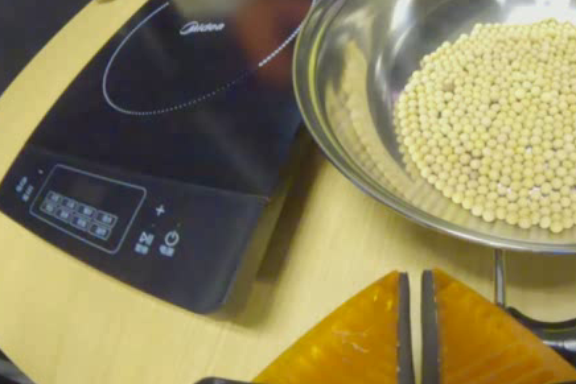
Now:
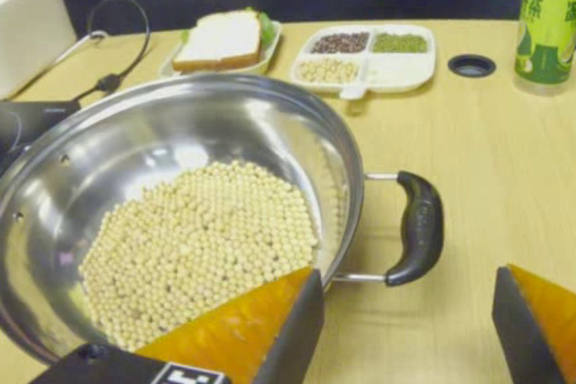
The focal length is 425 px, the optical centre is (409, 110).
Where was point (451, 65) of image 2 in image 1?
out of view
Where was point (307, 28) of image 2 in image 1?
out of view
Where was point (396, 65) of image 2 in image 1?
out of view
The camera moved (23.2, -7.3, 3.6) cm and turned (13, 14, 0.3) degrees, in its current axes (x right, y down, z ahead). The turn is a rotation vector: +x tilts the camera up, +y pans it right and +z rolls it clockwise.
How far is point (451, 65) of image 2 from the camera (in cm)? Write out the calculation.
In image 1: out of view, so can't triangulate
Depth ≈ 47.8 cm
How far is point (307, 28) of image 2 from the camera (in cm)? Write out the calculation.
In image 1: out of view, so can't triangulate
Depth ≈ 59.7 cm
